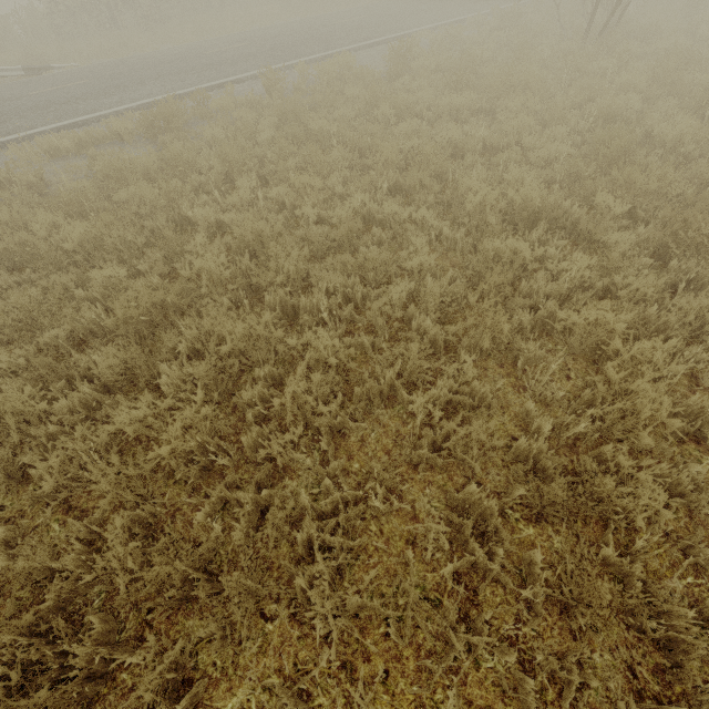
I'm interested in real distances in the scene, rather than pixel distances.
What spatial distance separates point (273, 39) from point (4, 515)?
17296mm

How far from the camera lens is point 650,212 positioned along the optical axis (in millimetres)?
4805

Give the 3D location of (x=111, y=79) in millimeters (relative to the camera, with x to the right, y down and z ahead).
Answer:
(-7899, -8943, 11516)

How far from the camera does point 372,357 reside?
156 inches

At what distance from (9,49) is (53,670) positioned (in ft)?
83.9

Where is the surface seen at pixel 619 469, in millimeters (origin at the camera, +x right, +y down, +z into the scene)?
(2017, 872, 2695)

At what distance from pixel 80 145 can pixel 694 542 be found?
12014mm

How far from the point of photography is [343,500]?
2.99 m

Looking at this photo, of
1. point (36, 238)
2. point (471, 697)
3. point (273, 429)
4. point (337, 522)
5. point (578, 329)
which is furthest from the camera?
point (36, 238)

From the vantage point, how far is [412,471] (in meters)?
3.14

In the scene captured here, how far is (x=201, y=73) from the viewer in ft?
37.2

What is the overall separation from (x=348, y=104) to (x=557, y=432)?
859 centimetres

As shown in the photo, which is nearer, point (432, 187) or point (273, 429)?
point (273, 429)

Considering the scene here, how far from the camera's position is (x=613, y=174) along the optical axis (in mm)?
5055

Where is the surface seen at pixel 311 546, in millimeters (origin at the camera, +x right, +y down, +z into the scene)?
(-339, 1527, 2816)

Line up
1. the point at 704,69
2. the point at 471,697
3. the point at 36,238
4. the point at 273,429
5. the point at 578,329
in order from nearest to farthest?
the point at 471,697, the point at 273,429, the point at 578,329, the point at 36,238, the point at 704,69

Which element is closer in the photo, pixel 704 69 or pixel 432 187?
pixel 432 187

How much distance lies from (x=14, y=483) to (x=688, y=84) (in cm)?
1341

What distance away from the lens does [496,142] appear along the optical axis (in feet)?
21.3

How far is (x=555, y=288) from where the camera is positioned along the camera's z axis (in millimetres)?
4070

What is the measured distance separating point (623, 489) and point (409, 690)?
196 cm

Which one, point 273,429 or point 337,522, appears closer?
point 337,522

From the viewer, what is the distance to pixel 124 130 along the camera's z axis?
848 cm
